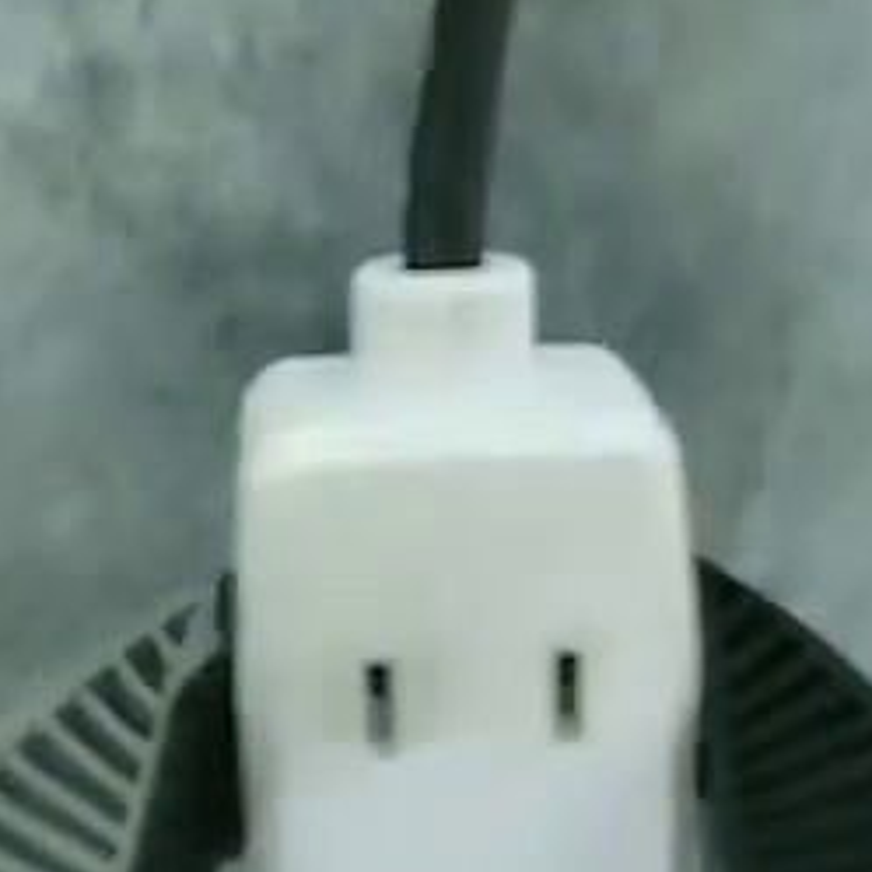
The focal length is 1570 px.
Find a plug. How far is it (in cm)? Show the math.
Position in the image: (460, 523)
Edges: (235, 683), (697, 669)
Apparent size = √((697 − 235)² + (683 − 669)²) = 462 px
Real size ≈ 3.2 cm
Distance from the camera = focal length × real size / apparent size = 1570 × 3.2 / 462 = 10.9 cm
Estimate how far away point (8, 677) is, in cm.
14.1
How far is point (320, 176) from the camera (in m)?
0.145
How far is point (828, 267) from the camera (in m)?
0.161
